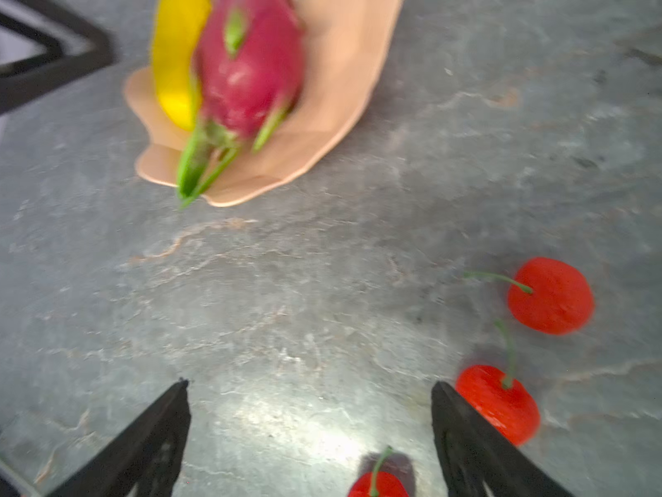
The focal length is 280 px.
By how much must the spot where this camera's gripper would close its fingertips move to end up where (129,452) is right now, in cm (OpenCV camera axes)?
(-3.8, -0.3, -3.4)

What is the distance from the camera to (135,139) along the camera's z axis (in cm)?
33.9

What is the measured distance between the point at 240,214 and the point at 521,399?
0.24m

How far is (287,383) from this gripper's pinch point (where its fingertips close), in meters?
0.14

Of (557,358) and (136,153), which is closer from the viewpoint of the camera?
(557,358)

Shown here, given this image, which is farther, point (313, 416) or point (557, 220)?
point (313, 416)

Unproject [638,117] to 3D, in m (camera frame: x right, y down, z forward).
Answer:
(0.191, -0.077, 0.187)

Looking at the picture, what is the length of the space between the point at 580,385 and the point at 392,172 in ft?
0.56

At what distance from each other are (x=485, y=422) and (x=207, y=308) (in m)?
0.24

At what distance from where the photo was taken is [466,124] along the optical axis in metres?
0.22

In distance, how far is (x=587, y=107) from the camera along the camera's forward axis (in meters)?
0.20

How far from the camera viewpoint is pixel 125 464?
61 mm

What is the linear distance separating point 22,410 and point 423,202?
50.6 cm

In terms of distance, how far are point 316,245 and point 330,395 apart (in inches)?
4.30

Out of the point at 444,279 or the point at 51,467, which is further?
the point at 51,467

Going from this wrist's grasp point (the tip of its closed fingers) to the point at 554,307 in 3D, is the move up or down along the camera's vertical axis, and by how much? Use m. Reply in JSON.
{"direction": "up", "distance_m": 0.019}

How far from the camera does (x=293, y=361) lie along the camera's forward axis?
0.740 feet

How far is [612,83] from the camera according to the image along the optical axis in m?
0.19

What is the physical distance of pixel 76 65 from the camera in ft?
0.47

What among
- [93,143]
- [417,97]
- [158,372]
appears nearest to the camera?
[417,97]

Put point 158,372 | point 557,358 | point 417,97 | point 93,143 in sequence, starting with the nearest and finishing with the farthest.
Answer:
point 557,358 < point 417,97 < point 158,372 < point 93,143

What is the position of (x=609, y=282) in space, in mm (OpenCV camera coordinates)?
(162, 18, 178)

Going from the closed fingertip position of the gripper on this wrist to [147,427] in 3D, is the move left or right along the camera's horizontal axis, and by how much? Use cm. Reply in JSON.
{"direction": "left", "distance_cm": 3.9}

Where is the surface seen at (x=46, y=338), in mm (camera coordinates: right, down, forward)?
(-358, 105, 325)

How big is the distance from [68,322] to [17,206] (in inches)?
9.81

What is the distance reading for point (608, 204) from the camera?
184mm

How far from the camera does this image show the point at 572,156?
19.4 cm
